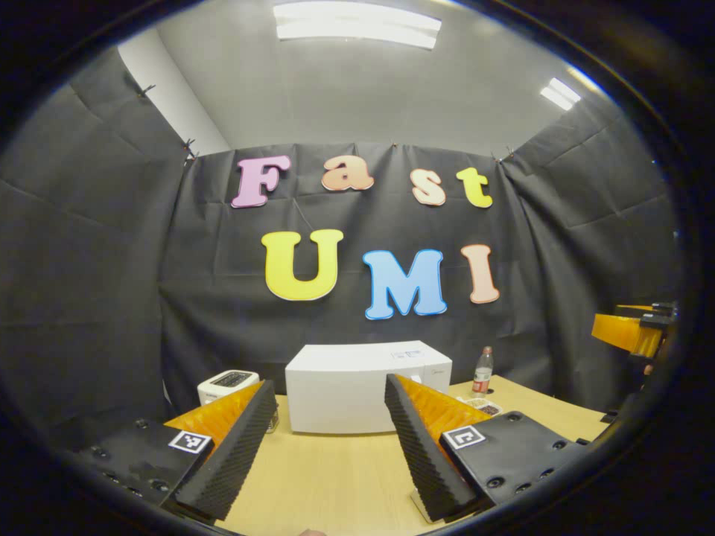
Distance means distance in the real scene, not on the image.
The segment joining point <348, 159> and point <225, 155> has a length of 71.8 cm.
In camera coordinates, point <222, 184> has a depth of 103.8 cm.
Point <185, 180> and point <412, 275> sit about 130.3 cm from each other.
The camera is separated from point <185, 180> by 97.6 cm.
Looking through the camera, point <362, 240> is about 103.2 cm away.
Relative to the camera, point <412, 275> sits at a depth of 101.1 cm.
